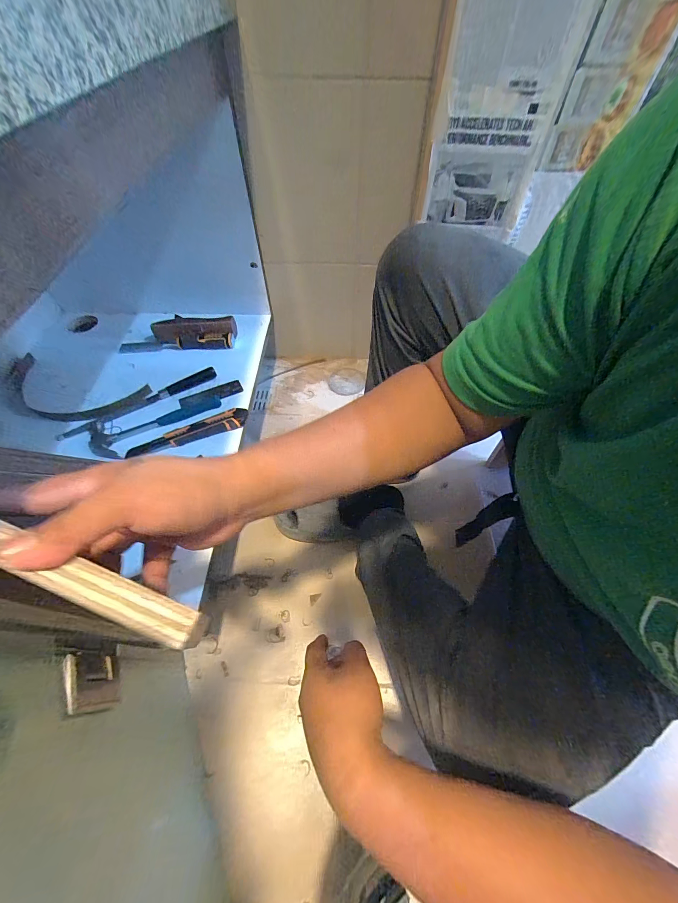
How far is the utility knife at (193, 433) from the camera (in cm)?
65.8
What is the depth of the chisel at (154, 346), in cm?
80.9
